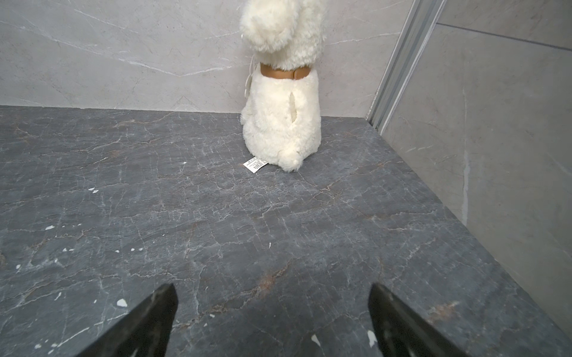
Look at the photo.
more distant: the surface at column 150, row 67 or the white plush toy @ column 281, row 117 - The surface at column 150, row 67
more distant: the surface at column 374, row 125 or the surface at column 295, row 23 - The surface at column 374, row 125
more distant: the surface at column 46, row 93 or the surface at column 192, row 273 - The surface at column 46, row 93
